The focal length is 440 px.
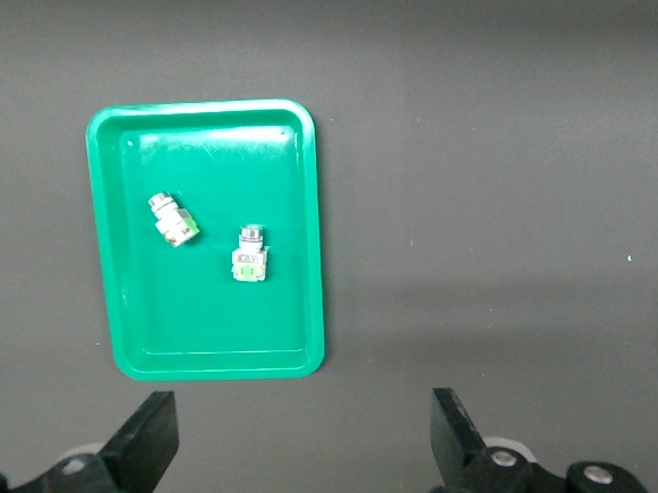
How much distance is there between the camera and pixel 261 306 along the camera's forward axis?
1.827 ft

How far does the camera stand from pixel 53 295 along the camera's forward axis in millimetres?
565

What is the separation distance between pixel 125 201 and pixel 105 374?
0.765 feet

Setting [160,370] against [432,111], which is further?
[160,370]

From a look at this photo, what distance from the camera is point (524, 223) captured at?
0.529 metres

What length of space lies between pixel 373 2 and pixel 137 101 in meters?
0.298

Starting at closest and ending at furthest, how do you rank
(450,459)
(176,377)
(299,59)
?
(450,459)
(299,59)
(176,377)

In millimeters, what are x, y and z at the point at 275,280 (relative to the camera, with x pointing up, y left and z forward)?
(-43, 67, 551)

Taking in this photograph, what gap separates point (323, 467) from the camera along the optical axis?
0.588 metres

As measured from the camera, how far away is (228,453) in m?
0.590

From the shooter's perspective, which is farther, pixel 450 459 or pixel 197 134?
pixel 197 134

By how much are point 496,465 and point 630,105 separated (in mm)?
551

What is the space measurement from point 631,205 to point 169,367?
0.600 meters

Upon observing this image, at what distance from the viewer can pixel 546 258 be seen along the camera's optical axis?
0.534 metres

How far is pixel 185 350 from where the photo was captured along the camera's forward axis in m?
0.569

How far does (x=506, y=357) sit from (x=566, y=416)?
0.384 feet

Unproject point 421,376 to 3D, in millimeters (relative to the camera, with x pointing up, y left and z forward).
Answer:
(-168, -120, 563)

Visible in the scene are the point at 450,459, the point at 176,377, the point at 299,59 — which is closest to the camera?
the point at 450,459

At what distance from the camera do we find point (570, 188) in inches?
20.49

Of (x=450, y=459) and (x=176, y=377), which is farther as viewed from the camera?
(x=176, y=377)

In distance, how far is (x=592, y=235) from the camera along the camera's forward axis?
0.528 metres

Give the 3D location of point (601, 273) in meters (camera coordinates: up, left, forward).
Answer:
(-0.034, -0.337, 0.534)

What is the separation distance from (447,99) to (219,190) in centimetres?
29.3
